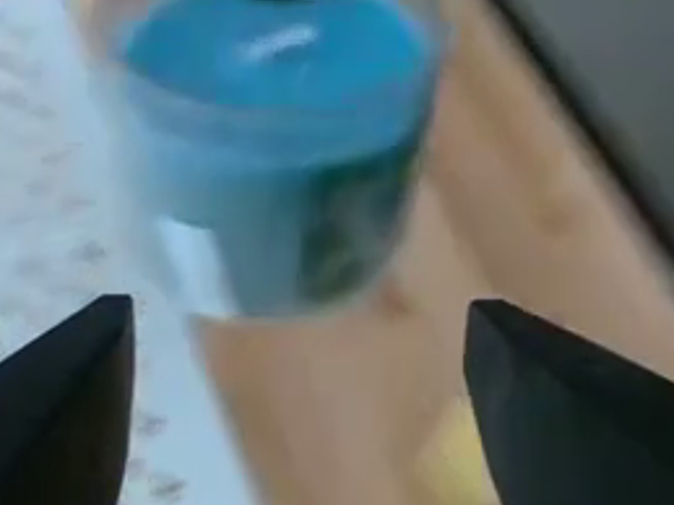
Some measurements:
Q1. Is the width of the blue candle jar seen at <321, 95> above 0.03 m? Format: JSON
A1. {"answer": true}

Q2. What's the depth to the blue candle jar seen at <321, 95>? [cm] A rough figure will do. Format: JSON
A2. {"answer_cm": 12}

